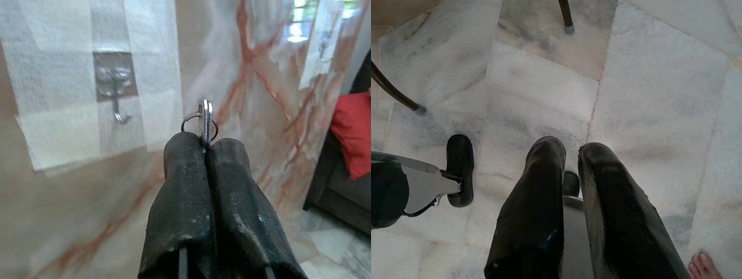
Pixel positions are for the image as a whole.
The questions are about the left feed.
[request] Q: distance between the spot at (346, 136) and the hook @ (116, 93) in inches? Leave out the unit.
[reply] 41.3
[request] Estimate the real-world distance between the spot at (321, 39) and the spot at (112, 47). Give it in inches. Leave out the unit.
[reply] 10.9
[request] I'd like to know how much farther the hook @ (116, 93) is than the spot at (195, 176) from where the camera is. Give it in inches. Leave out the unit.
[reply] 2.3
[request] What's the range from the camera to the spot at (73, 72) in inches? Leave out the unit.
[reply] 4.3
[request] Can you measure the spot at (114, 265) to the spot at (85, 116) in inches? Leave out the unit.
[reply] 4.7
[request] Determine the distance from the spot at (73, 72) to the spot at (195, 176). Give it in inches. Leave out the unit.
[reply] 3.1
